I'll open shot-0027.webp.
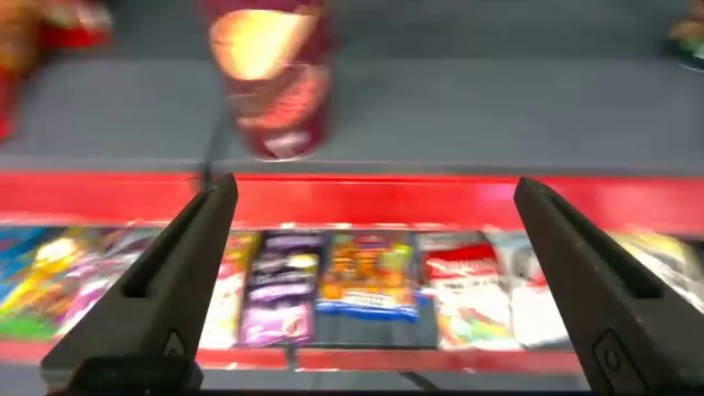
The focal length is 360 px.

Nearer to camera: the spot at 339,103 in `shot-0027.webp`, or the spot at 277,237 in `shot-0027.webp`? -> The spot at 339,103 in `shot-0027.webp` is closer to the camera.
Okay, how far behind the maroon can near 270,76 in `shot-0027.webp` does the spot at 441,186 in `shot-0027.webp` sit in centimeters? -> The spot at 441,186 in `shot-0027.webp` is 3.7 centimetres farther back.
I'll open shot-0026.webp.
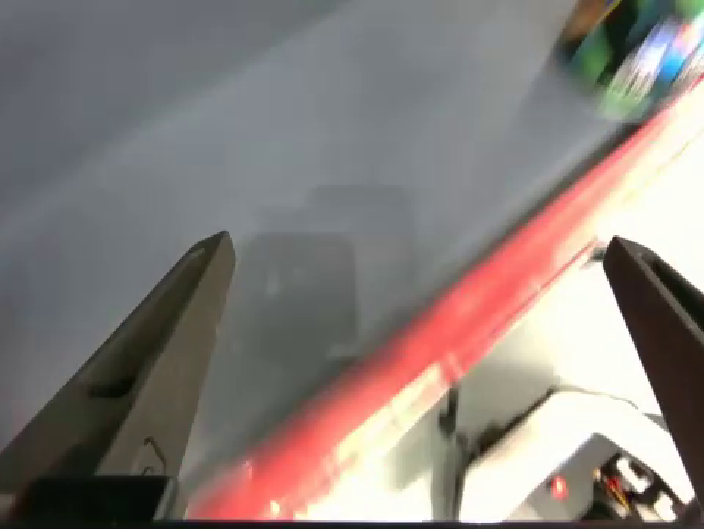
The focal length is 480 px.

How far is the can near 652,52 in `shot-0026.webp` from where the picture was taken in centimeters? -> The camera is 19.1 centimetres from the can near 652,52 in `shot-0026.webp`.
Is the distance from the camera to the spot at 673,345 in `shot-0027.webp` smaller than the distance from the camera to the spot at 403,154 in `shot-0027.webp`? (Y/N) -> Y
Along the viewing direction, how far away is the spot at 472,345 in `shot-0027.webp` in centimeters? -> About 56.6 centimetres from the camera.
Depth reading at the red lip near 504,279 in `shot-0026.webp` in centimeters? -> I'd estimate 20.7 centimetres.
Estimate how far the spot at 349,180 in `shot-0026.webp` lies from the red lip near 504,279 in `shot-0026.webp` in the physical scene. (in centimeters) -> Just about 8.2 centimetres.
